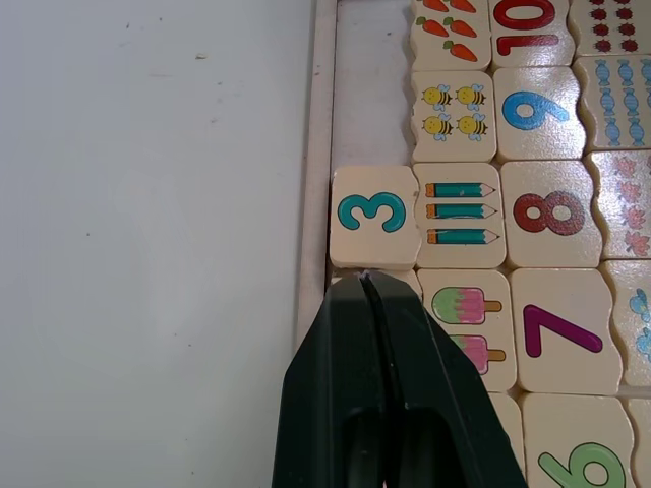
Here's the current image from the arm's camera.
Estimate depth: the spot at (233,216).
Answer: 138 mm
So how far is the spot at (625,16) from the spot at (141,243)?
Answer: 188 mm
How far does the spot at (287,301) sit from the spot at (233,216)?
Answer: 36 mm
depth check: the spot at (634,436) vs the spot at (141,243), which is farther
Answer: the spot at (141,243)
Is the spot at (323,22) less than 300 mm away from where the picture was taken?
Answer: yep
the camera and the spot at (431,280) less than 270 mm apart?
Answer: yep
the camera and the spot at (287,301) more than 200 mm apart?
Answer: nope
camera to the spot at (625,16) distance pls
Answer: 140 mm
